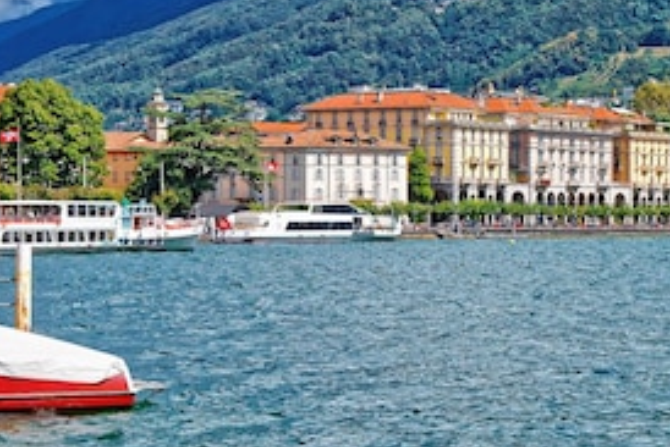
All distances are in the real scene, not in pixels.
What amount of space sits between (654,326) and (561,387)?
54.1 feet

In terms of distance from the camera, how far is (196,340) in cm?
4455

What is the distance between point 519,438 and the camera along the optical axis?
1054 inches

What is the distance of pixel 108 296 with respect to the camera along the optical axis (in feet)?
209

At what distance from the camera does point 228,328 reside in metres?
49.0

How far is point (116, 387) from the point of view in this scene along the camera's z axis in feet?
98.3

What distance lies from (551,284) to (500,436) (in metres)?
47.0

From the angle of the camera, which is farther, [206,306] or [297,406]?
[206,306]

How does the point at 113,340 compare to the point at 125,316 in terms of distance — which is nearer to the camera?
the point at 113,340

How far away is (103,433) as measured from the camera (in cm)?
2741

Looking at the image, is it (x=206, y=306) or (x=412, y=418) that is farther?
(x=206, y=306)

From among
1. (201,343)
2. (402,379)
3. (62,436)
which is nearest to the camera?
(62,436)

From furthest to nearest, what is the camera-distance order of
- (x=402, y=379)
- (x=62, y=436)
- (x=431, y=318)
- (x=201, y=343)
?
(x=431, y=318) → (x=201, y=343) → (x=402, y=379) → (x=62, y=436)

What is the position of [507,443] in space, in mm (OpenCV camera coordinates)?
(2568, 3285, 26274)

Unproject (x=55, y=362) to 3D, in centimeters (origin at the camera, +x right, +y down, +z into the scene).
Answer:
(-456, 228, 2941)

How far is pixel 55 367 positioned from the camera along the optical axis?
2936cm

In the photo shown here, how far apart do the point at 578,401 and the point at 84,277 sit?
50.7 meters

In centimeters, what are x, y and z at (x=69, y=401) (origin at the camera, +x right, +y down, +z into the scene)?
(-433, 293, 2949)

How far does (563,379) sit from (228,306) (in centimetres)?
2523

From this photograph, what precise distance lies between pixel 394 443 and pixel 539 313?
2890 centimetres

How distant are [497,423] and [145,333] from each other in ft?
65.4

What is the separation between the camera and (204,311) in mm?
56175

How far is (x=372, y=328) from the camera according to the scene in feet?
159
